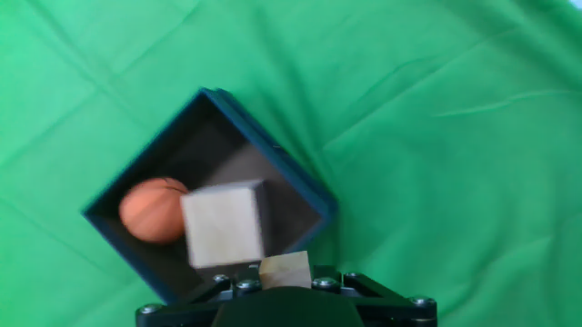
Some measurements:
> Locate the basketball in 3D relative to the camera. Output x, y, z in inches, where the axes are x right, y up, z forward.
(-4.7, -1.7, 13.4)
